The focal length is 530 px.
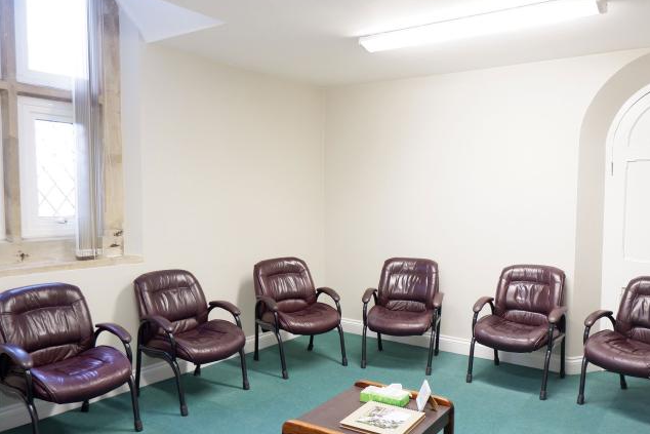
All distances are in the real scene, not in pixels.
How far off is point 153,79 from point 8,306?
1.86 metres

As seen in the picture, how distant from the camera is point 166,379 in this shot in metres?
4.17

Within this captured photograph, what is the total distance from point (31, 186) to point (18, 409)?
1.48 metres

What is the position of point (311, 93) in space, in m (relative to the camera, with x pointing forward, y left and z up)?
(5.56, 0.14, 1.27)

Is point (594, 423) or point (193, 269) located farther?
point (193, 269)

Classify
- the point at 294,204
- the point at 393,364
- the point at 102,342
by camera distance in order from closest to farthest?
the point at 102,342 < the point at 393,364 < the point at 294,204

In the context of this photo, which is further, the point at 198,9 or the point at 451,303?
the point at 451,303

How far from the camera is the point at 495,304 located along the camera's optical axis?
436 cm

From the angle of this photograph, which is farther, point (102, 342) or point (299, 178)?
point (299, 178)

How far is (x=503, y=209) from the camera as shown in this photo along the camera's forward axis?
453cm

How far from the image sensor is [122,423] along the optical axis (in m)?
3.38

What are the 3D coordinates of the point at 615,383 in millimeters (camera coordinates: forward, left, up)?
(3913, -2215, -1266)

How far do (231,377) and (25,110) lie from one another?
7.86 feet

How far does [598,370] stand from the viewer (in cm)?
416

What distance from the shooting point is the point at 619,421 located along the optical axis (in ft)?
10.8

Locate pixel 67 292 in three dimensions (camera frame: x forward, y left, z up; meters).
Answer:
(3.47, 1.62, -0.48)

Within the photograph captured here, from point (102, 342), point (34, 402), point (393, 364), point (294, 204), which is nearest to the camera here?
point (34, 402)

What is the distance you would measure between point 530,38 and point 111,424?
3729 millimetres

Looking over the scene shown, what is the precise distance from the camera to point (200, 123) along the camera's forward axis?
14.5 ft

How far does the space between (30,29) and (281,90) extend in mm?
2107

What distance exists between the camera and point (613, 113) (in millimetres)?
4180

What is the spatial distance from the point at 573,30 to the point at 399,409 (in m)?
2.64

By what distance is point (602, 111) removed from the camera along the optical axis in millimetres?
4148
